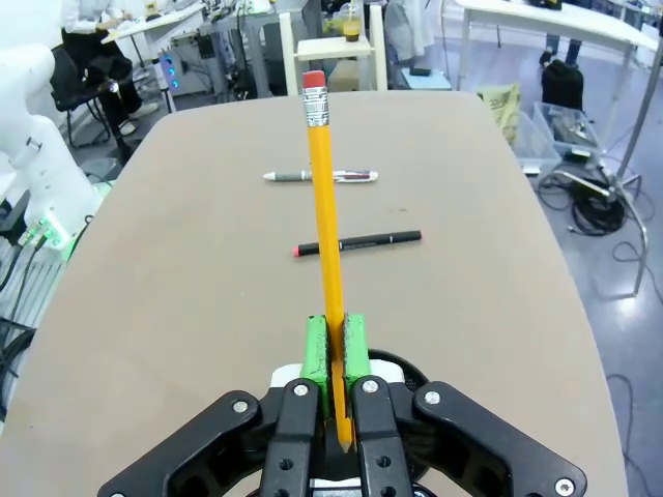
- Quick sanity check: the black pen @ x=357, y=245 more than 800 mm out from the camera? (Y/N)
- N
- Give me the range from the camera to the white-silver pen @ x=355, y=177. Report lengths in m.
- ~0.446 m
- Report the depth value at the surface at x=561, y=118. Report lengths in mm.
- ~1991 mm
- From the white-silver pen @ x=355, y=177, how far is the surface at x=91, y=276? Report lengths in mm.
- ~345 mm
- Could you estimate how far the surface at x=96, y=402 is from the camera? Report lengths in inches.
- ~11.2 in
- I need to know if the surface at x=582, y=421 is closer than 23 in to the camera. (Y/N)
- Y
